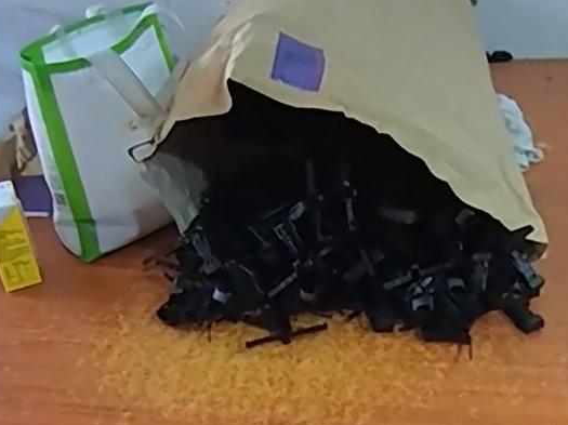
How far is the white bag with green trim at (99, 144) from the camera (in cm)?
80.6
